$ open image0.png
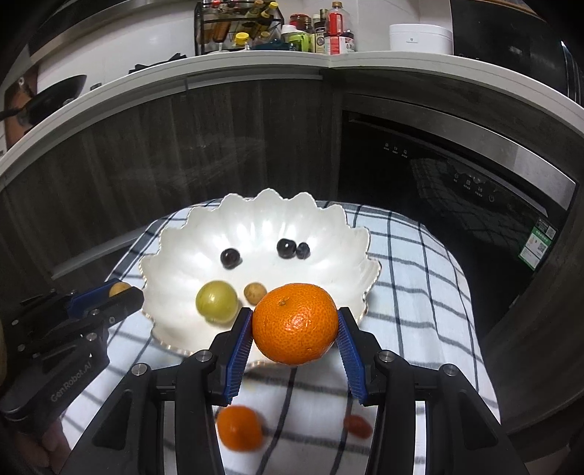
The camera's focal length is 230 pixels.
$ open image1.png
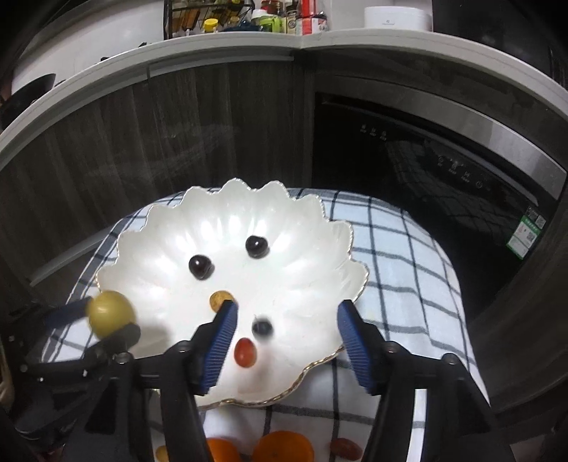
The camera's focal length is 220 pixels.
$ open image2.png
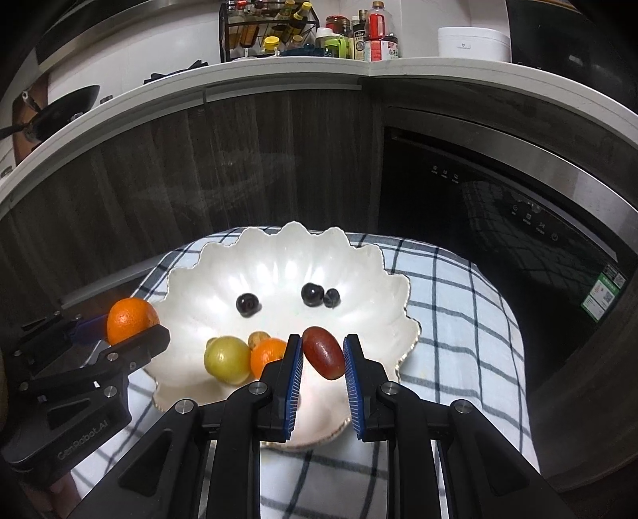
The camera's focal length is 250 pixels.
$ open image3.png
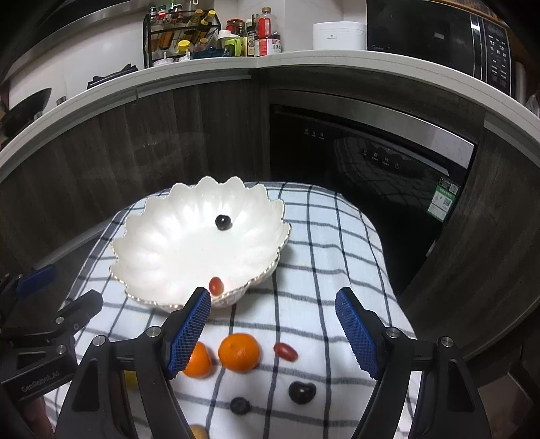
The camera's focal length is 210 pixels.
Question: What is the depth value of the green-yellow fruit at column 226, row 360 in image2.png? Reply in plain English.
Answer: Somewhere near 0.202 m.

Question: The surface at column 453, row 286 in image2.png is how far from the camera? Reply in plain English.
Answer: 0.314 m from the camera.

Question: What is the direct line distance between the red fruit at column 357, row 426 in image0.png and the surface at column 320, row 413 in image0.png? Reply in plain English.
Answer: I get 0.039 m.

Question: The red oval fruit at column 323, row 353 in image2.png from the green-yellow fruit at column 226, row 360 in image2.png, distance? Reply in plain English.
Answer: About 0.131 m apart.

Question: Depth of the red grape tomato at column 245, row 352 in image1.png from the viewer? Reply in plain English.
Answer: I'd estimate 0.176 m.

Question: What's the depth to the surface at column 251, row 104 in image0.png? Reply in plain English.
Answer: I'd estimate 0.487 m.

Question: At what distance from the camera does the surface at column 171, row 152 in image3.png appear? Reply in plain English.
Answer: Roughly 0.533 m from the viewpoint.

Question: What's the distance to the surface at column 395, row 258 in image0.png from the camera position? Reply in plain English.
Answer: The depth is 0.320 m.

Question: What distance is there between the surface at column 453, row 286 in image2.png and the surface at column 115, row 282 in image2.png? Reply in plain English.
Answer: 0.733 m

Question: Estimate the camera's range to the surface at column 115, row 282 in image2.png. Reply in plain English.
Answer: 0.464 m, roughly.

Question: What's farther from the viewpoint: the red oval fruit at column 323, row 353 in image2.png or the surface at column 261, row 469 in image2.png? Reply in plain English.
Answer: The surface at column 261, row 469 in image2.png is deeper.

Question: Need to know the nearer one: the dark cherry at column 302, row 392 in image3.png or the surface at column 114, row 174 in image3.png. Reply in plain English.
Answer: The dark cherry at column 302, row 392 in image3.png is closer.

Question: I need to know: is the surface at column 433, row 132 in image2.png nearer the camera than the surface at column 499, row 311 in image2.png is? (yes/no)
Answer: No.

